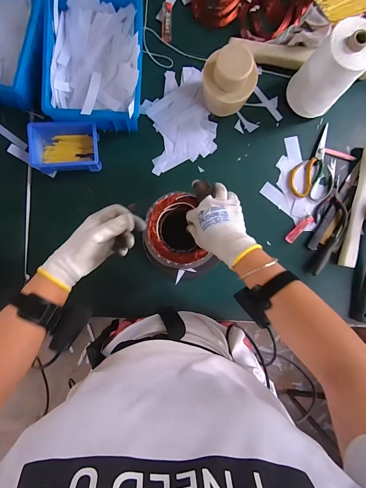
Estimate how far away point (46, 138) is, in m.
0.568
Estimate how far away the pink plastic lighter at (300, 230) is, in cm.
63.6
